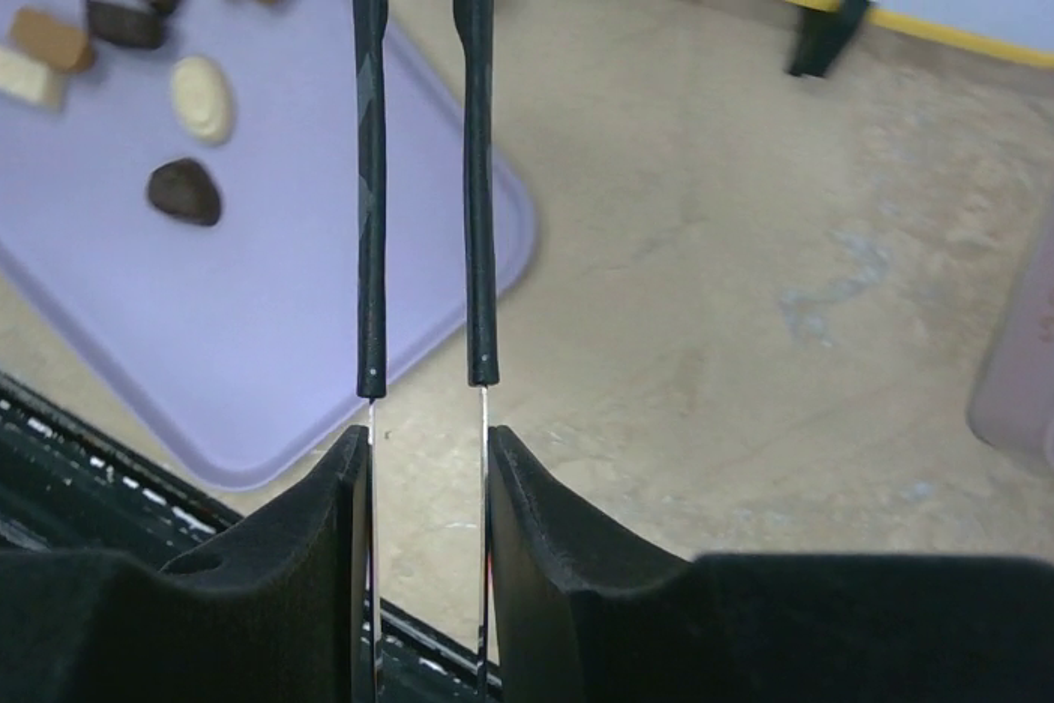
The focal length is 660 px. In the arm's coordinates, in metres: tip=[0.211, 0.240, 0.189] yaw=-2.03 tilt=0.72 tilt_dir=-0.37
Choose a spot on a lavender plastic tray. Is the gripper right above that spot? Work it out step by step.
Lavender plastic tray: pixel (206, 314)
Going straight down, the gripper lands at: (461, 336)
Offset right in the image ≈ -0.128 m
Offset up in the image ≈ 0.010 m
Image right, in the arm's axes = (cos(yaw), sin(yaw)) = (cos(-2.03), sin(-2.03)) = (-0.443, -0.896)
Image up, in the arm's axes = (-sin(yaw), cos(yaw)) = (0.896, -0.443)
Move = offset right × image right + offset up × image up = -0.128 × (-0.443, -0.896) + 0.010 × (0.896, -0.443) = (0.066, 0.110) m
Target = tip + move = (0.211, 0.240) + (0.066, 0.110) = (0.277, 0.350) m
Length of the move = √(0.066² + 0.110²) = 0.128 m
Lined up (within 0.02 m)? 0.128 ≥ 0.02, so no
